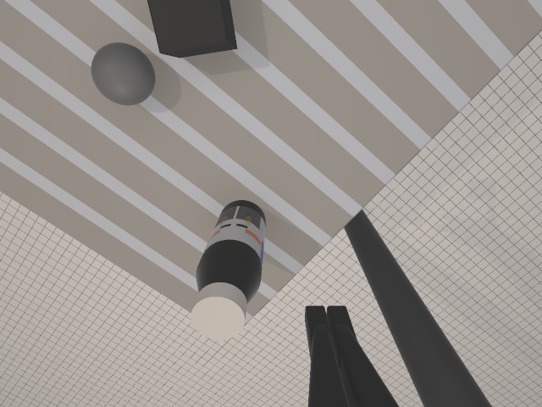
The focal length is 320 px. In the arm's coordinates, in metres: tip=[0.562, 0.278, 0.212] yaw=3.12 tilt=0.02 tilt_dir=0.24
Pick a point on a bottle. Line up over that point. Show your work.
Bottle: pixel (229, 270)
Spot straight below the gripper: (303, 203)
Gap right in the image ≈ -0.052 m
Gap up in the image ≈ -0.003 m
Image right, in the arm's axes = (cos(yaw), sin(yaw)) = (cos(3.12), sin(3.12)) = (-1.000, 0.022)
Image up, in the arm's axes = (-sin(yaw), cos(yaw)) = (-0.022, -1.000)
Move = gap right × image right + gap up × image up = -0.052 × (-1.000, 0.022) + (-0.003) × (-0.022, -1.000) = (0.052, 0.002) m
Target = tip + move = (0.562, 0.278) + (0.052, 0.002) = (0.614, 0.280) m
Distance to move = √(0.052² + 0.002²) = 0.052 m
Lined up to begin with (within 0.02 m)? 0.052 ≥ 0.02, so no
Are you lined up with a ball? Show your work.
Ball: pixel (123, 74)
Spot straight below the gripper: (303, 203)
Gap right in the image ≈ -0.129 m
Gap up in the image ≈ 0.107 m
Image right, in the arm's axes = (cos(yaw), sin(yaw)) = (cos(3.12), sin(3.12)) = (-1.000, 0.022)
Image up, in the arm's axes = (-sin(yaw), cos(yaw)) = (-0.022, -1.000)
Move = gap right × image right + gap up × image up = -0.129 × (-1.000, 0.022) + 0.107 × (-0.022, -1.000) = (0.127, -0.110) m
Target = tip + move = (0.562, 0.278) + (0.127, -0.110) = (0.689, 0.168) m
Distance to move = √(0.127² + (-0.110)²) = 0.168 m
Lined up (within 0.02 m)? 0.168 ≥ 0.02, so no
